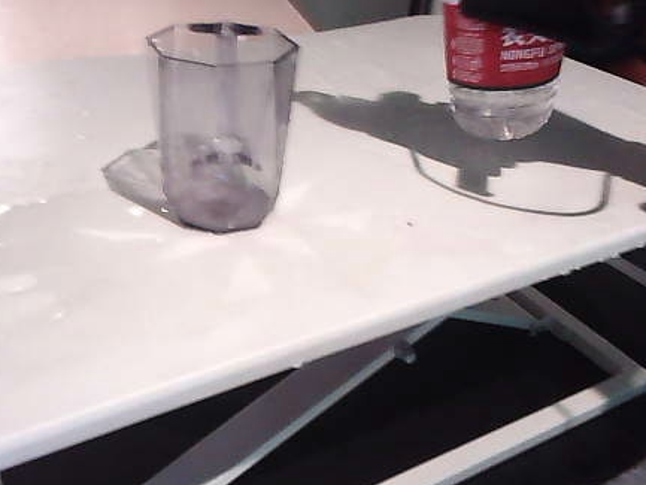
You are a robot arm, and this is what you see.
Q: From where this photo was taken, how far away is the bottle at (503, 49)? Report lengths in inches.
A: 17.1in
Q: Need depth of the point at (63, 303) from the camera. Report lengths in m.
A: 0.331m
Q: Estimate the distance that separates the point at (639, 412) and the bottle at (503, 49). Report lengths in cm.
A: 39.2cm
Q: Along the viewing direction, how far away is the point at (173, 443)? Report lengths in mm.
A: 515mm
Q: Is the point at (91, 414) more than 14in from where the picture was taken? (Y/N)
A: N
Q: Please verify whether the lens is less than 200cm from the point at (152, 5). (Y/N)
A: N
